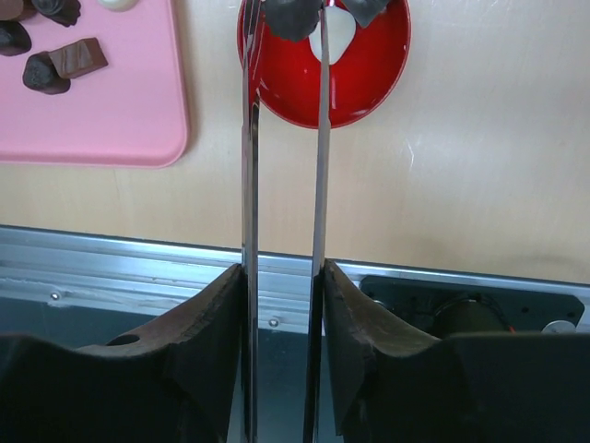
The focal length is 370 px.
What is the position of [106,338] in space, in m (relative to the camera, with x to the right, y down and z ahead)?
(-0.216, 0.129, 0.410)

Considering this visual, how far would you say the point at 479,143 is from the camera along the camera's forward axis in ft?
0.91

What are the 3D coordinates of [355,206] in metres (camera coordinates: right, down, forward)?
(0.050, -0.015, 0.310)

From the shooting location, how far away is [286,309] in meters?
0.37

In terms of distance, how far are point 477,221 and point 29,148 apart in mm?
390

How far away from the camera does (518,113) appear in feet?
0.87

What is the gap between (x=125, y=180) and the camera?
0.32 metres

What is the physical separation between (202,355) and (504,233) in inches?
11.85

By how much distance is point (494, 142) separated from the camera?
0.903 ft

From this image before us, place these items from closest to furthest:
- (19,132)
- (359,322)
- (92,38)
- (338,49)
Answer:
(359,322)
(338,49)
(92,38)
(19,132)

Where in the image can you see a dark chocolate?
[290, 18]

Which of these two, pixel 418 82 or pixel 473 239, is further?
pixel 473 239

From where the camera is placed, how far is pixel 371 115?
276 mm

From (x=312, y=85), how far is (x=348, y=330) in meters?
0.22

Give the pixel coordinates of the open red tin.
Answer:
(373, 78)

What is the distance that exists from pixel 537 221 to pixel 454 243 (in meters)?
0.07

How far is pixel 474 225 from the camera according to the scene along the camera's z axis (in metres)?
0.31

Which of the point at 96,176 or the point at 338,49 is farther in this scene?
the point at 96,176

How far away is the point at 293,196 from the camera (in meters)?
0.31
